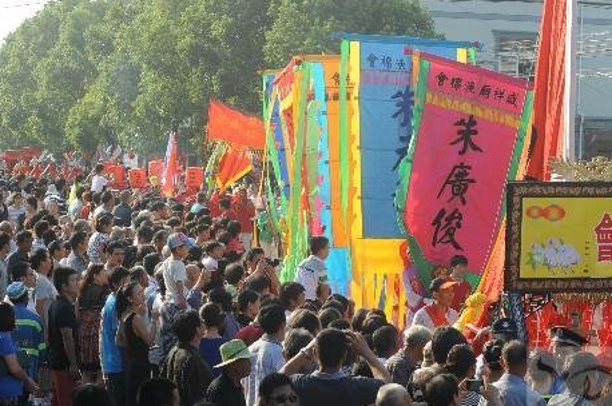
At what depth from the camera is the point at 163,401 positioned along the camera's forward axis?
264 inches

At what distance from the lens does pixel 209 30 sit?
40.2 meters

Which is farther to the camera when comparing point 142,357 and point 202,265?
point 202,265

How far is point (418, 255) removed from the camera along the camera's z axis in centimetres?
1313

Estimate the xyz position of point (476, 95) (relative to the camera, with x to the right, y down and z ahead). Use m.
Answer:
(1.42, -0.90, 13.11)

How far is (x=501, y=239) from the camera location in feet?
36.9

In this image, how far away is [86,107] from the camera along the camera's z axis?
5670 centimetres

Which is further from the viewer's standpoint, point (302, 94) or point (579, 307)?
point (302, 94)

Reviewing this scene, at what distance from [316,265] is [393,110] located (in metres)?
2.28

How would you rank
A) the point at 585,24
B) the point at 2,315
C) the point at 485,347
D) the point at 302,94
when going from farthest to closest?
the point at 585,24 → the point at 302,94 → the point at 2,315 → the point at 485,347

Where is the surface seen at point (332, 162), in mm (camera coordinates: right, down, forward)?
(274, -428, 16554)

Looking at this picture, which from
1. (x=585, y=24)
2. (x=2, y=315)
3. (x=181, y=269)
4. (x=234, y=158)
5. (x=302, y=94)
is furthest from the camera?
(x=585, y=24)

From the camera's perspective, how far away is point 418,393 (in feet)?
28.5

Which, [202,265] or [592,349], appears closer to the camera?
[592,349]

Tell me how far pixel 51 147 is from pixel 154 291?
52.6 metres

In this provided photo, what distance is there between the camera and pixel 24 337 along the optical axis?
12.4m

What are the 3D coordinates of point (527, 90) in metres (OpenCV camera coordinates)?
(1.89, -0.96, 13.40)

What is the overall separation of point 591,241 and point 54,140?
56.9 meters

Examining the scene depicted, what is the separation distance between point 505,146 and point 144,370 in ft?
11.9

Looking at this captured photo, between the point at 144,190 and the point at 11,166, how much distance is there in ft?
67.3

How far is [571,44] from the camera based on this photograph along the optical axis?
14.1 metres

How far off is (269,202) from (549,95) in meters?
8.40

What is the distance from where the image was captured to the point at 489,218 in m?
13.1
